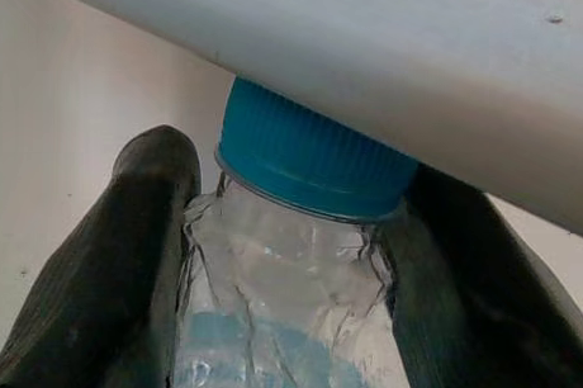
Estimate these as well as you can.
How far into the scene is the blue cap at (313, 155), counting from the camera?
7.2 centimetres.

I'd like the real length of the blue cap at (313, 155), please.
2.8 centimetres.

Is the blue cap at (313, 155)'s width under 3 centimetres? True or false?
True.

